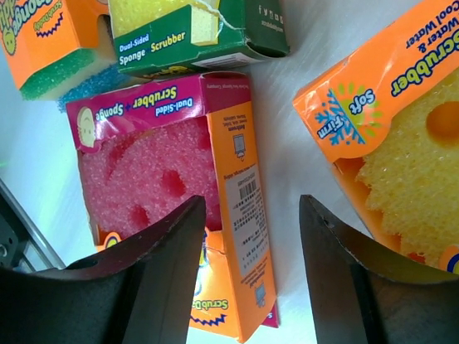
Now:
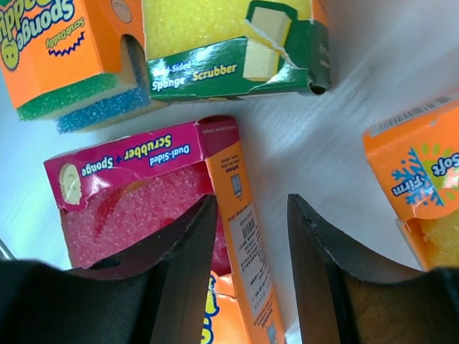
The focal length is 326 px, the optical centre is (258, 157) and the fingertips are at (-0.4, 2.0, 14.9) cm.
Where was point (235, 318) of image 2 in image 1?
[222, 273]
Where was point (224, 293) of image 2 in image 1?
[213, 248]
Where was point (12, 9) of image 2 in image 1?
[7, 0]
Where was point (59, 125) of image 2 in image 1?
[60, 105]
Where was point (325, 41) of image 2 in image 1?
[274, 4]
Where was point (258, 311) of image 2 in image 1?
[248, 270]
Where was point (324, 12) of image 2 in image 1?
out of view
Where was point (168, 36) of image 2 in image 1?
[129, 13]
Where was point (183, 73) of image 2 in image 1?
[143, 45]
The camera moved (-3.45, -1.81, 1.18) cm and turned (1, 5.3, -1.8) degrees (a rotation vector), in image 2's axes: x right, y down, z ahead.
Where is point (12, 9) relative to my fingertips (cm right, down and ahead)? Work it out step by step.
Same point in image 1: (7, 0)
Lens distortion: small
Corrected for the turn = (7, 0) rotated by (-1, -5.3, 1.8) degrees = (-37, -14)
Shift in x = -37 - 12 = -49 px
Pixels from centre = -37 - 258 = -295 px
Depth = (focal length * move right - pixels from centre * move ahead) / shift = (326 * (-3.45) - (-295) * 1.18) / (-49) = (-1124.7 - (-348.1)) / (-49) = -776.6 / (-49) = 15.8 cm
Right of the camera: about -12.1 cm
Down from the camera: about -7.3 cm
From the fingertips = (right, down, depth) - fingertips = (-12.1, -7.3, 15.8) - (-0.4, 2.0, 14.9) = (-11.7, -9.3, 0.9) cm
Would the fingertips close on that exact spot? no
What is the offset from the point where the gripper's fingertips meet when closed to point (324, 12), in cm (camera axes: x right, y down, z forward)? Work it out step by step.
Same point in image 1: out of view, so can't triangulate
Estimated depth: about 13.0 cm
Right of the camera = (x - centre x) * depth / focal length = (324 - 258) * 13.0 / 326 = 2.6 cm
Down from the camera = (y - centre y) * depth / focal length = (12 - 157) * 13.0 / 326 = -5.8 cm
From the fingertips = (right, down, depth) - fingertips = (2.6, -5.8, 13.0) - (-0.4, 2.0, 14.9) = (3.0, -7.8, -1.9) cm
Would the fingertips close on that exact spot? no
